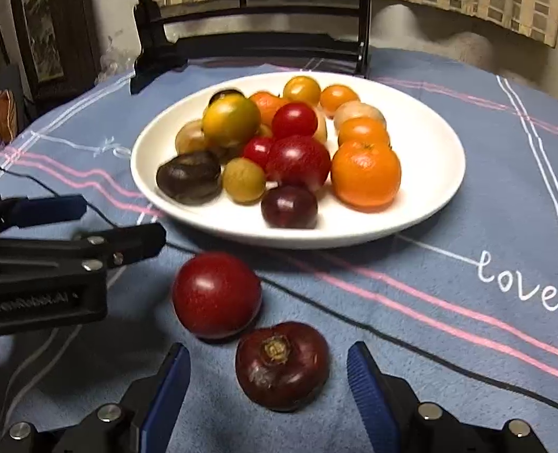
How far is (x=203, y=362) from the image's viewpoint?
0.14m

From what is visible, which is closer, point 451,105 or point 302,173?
point 302,173

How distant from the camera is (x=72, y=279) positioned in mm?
86

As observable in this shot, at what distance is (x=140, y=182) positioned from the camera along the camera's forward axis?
0.19 meters

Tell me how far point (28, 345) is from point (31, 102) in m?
2.02

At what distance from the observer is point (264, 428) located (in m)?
0.12

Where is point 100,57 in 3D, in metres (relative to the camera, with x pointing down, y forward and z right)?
(-0.872, 1.262, -0.862)

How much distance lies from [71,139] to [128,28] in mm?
1255

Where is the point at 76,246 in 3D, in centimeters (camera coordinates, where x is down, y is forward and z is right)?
(0.5, 10.0, -7.3)

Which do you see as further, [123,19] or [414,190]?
[123,19]

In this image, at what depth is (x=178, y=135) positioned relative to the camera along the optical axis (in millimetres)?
244

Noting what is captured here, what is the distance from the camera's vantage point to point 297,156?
18.7 centimetres

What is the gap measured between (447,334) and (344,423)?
7.0 cm

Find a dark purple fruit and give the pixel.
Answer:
(283,366)

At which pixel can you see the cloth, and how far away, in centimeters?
(459, 345), 13.7 centimeters

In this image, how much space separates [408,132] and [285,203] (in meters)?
0.16

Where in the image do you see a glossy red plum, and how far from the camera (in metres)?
(217, 295), 0.135 metres

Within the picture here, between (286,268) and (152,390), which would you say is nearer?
(152,390)

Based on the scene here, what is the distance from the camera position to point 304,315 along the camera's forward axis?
159mm

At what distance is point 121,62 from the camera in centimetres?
128.1
